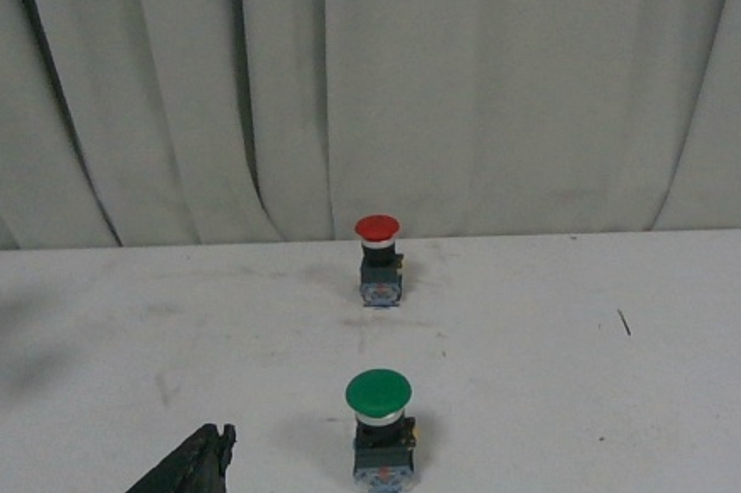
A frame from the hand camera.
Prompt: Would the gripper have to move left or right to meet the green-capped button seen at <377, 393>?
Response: Left, that's it.

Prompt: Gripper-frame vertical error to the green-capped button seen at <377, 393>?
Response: Move the gripper 7.2 inches down.

